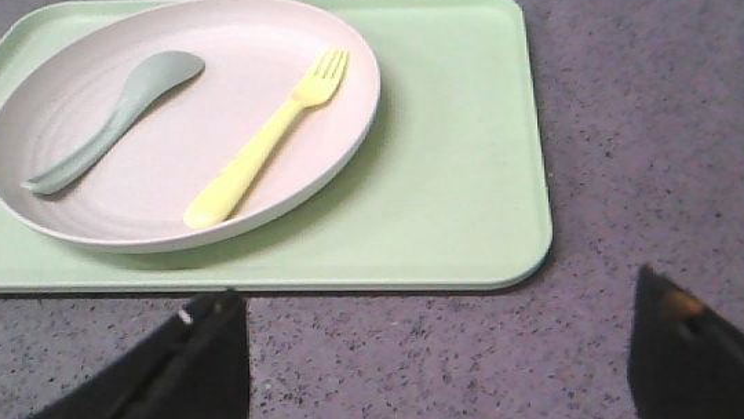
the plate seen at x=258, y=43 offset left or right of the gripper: left by 0.12 m
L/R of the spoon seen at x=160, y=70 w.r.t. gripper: left
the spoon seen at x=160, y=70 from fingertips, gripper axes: left by 0.18 m, down by 0.04 m, forward by 0.34 m
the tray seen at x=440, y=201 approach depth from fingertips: 0.24 m
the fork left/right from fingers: left by 0.12 m
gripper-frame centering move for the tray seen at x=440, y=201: right by 0.01 m, down by 0.08 m
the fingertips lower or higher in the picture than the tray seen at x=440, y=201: lower
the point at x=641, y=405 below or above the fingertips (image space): below
